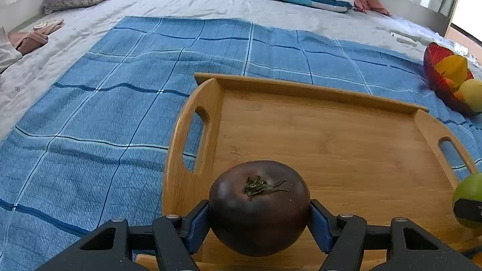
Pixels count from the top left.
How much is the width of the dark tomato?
The dark tomato: about 5.6 cm.
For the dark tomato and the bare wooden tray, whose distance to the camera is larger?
The bare wooden tray is the more distant one.
